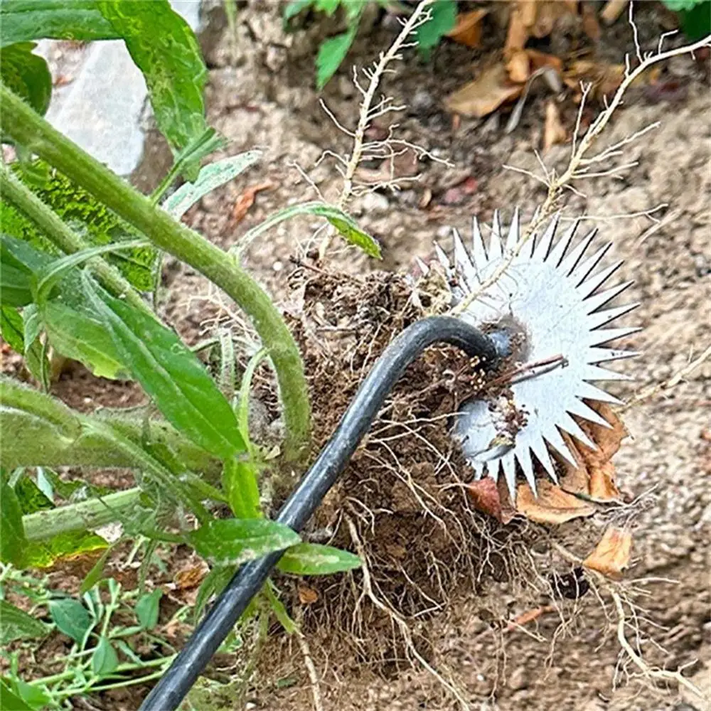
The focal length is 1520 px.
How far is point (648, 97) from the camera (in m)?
0.62
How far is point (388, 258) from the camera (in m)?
0.60
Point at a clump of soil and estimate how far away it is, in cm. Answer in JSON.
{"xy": [395, 472], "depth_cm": 41.9}
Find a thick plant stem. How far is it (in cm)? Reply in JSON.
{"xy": [79, 515], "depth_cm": 38.2}
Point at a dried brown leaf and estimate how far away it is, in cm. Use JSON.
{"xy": [484, 93], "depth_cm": 64.7}
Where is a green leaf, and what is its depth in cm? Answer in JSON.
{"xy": [168, 375], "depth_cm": 34.3}
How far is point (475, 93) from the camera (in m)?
0.65
